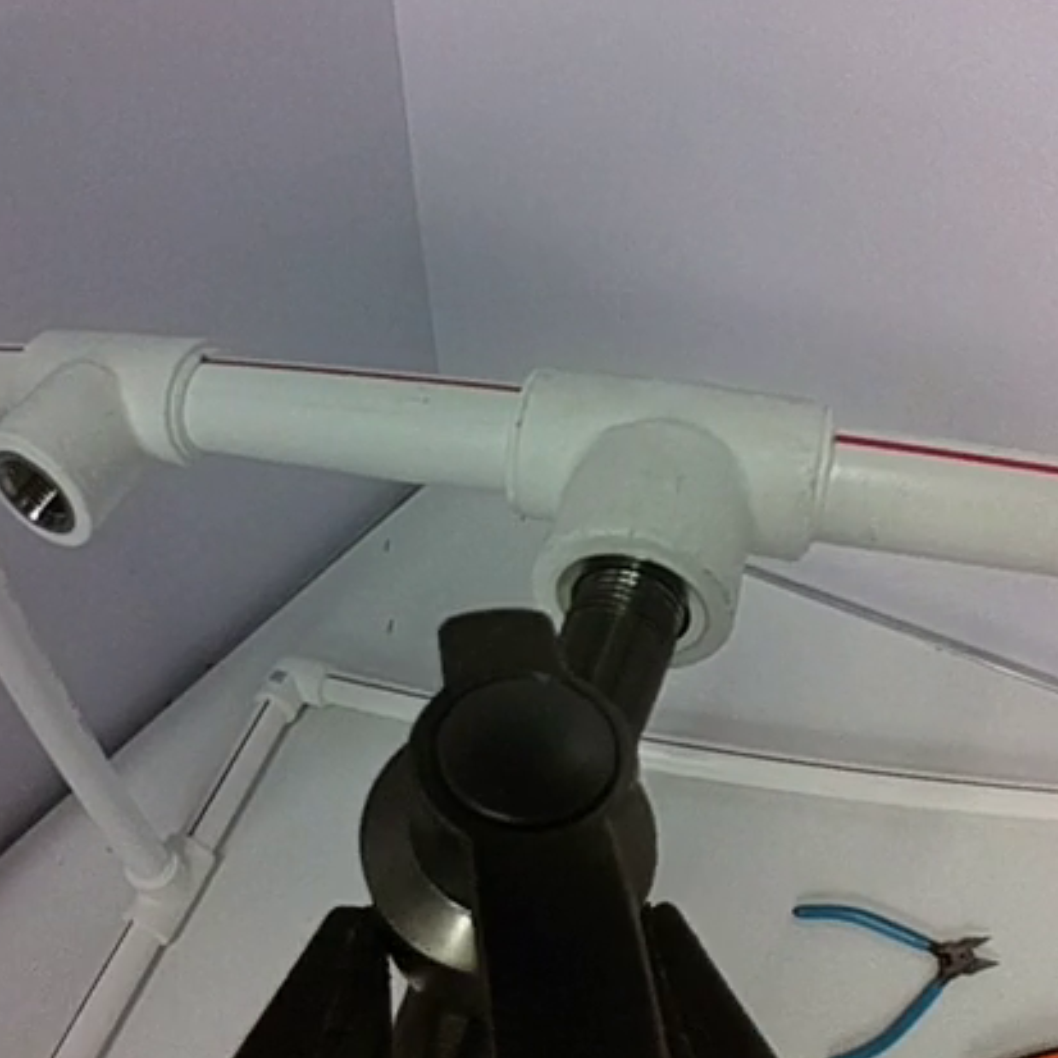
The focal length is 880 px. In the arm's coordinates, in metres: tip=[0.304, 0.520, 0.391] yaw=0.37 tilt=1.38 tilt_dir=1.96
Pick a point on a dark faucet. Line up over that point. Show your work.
Dark faucet: pixel (546, 780)
Spot straight below the gripper: (509, 947)
Gap right in the picture ≈ 0.006 m
Gap up in the picture ≈ 0.004 m
Picture right, in the arm's axes = (cos(yaw), sin(yaw)) = (cos(0.37), sin(0.37)) = (0.932, 0.362)
Picture up, in the arm's axes = (-sin(yaw), cos(yaw)) = (-0.362, 0.932)
Move = gap right × picture right + gap up × picture up = 0.006 × (0.932, 0.362) + 0.004 × (-0.362, 0.932) = (0.004, 0.006) m
Target = tip + move = (0.304, 0.520) + (0.004, 0.006) = (0.308, 0.526) m
Length of the move = √(0.004² + 0.006²) = 0.007 m
Lined up before the move (within 0.02 m)? 0.007 < 0.02, so yes
